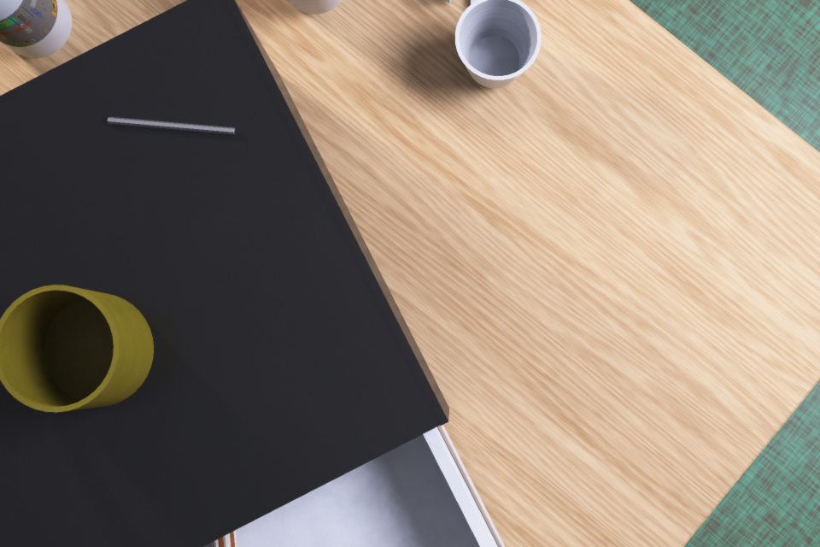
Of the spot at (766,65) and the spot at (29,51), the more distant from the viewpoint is the spot at (766,65).
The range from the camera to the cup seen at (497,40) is 1074 mm.
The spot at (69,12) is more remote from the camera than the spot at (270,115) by 265 mm.
